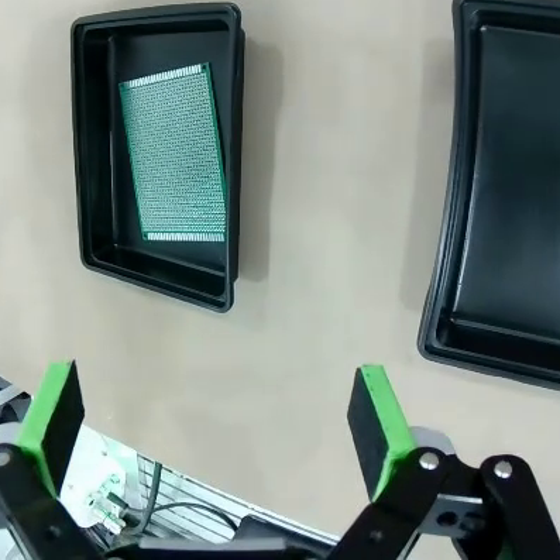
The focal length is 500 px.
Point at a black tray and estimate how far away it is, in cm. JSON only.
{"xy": [131, 44], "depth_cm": 34.3}
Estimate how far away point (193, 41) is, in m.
0.316
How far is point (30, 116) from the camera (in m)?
0.426
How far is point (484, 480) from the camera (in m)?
0.083
